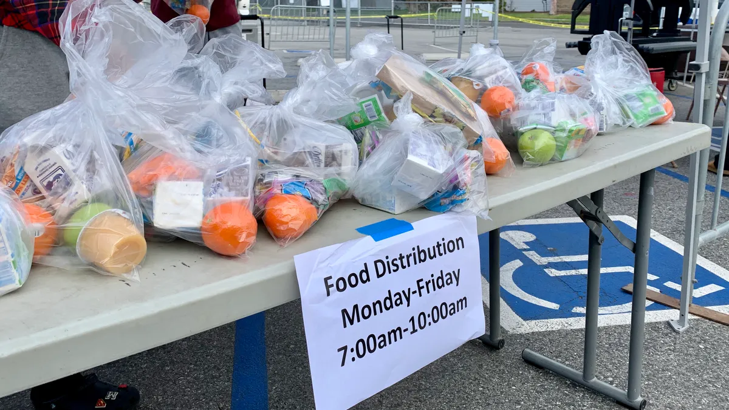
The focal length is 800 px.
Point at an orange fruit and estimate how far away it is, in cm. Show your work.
Location: (160, 173)
Endpoints: (129, 181), (192, 165)
Span in pixels = √((192 − 129)² + (181 − 165)²) = 65 px
Physical span ≈ 8.3 cm
Depth = focal length × physical span / span in pixels = 800 × 8.3 / 65 = 102.2 cm
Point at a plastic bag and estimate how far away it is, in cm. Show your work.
Location: (303, 151)
Endpoints: (284, 244), (321, 54)
Span in pixels = √((321 − 284)² + (244 − 54)²) = 194 px
Physical span ≈ 28.1 cm
Depth = focal length × physical span / span in pixels = 800 × 28.1 / 194 = 115.9 cm
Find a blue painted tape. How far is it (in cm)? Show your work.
Location: (386, 229)
Endpoints: (357, 231), (412, 225)
Span in pixels = √((412 − 357)² + (231 − 225)²) = 55 px
Physical span ≈ 7.6 cm
Depth = focal length × physical span / span in pixels = 800 × 7.6 / 55 = 110.5 cm
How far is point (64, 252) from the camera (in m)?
0.980
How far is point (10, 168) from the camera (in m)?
1.025
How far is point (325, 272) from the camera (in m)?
1.027
